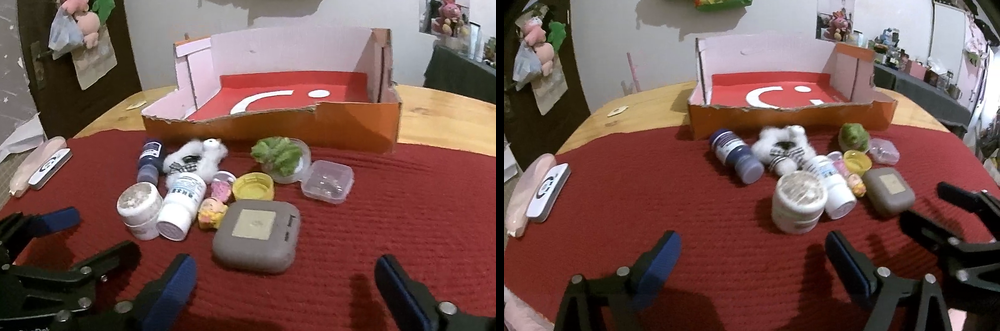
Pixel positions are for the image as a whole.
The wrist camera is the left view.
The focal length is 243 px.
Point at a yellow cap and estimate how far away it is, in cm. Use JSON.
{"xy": [253, 186], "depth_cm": 18.1}
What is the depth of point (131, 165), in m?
0.241
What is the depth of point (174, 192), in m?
0.163
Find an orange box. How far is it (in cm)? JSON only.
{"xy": [325, 123], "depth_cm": 19.9}
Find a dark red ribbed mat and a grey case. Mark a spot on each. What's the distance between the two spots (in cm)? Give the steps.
Dark red ribbed mat: at (403, 214), depth ≈ 15.5 cm
Grey case: at (256, 237), depth ≈ 13.3 cm
Gap in the image plane ≈ 10.0 cm
Depth gap = 15.5 - 13.3 = 2.2 cm
Straight-line distance = √(gap in the image plane² + depth gap²) = √(10.0² + 2.2²) = 10.2 cm
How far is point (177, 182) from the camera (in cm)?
17.0
